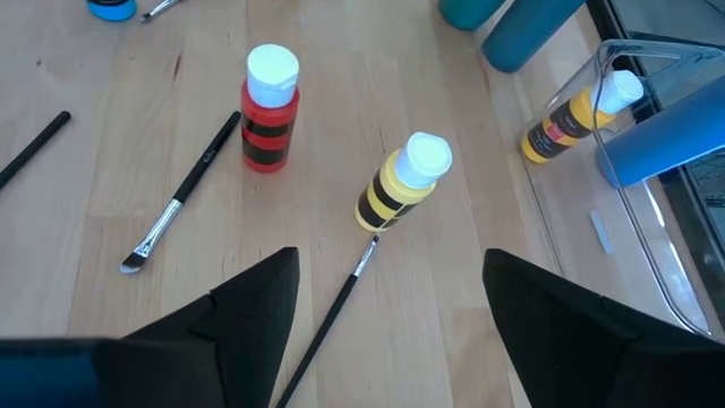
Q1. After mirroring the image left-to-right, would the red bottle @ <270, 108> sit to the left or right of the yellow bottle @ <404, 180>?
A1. Right

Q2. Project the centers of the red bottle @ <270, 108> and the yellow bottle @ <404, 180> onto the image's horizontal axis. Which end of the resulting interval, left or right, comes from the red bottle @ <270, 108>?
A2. Left

